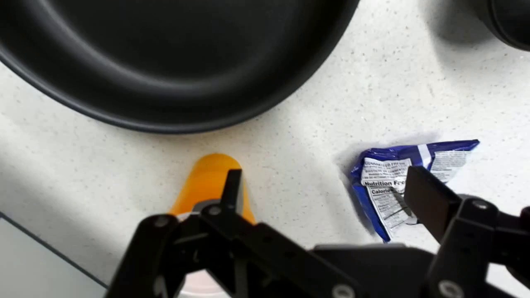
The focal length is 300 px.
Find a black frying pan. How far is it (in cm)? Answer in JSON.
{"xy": [172, 66], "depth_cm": 27.4}
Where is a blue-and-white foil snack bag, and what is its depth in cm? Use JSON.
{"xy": [383, 164], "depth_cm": 31.0}
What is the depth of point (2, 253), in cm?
32.2
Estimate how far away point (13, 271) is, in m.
0.321
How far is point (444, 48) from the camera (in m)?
0.291
